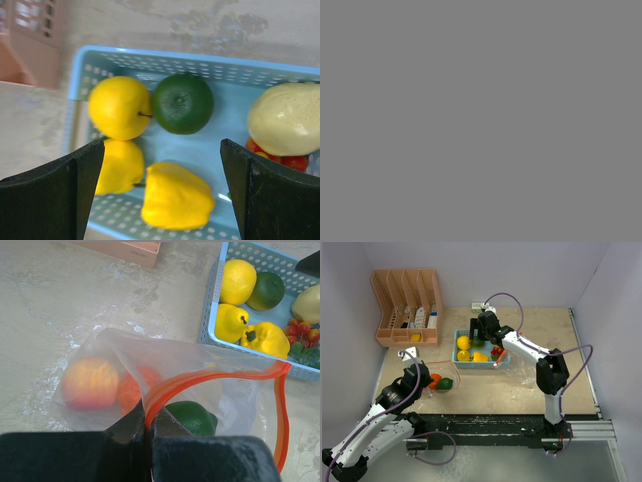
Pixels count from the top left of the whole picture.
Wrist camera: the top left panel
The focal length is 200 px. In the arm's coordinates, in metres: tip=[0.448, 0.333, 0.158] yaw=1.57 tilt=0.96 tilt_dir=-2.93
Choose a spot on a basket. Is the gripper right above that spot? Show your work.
Basket: pixel (225, 62)
Where the gripper would land: (189, 136)
Offset right in the picture: about 0.048 m
Offset up in the picture: about 0.073 m
Picture right, in the arm's axes = (cos(yaw), sin(yaw)) = (cos(1.57), sin(1.57)) = (0.001, 1.000)
Picture up, in the arm's axes = (-sin(yaw), cos(yaw)) = (-1.000, 0.001)
Move = offset right * picture right + offset up * picture up = 0.048 * (0.001, 1.000) + 0.073 * (-1.000, 0.001) = (-0.073, 0.048) m
Target = tip + move = (0.448, 0.333) + (-0.073, 0.048) = (0.375, 0.381) m
Distance to move = sqrt((-0.073)^2 + 0.048^2) = 0.087 m
Lined up (within 0.02 m)? 0.087 >= 0.02, so no
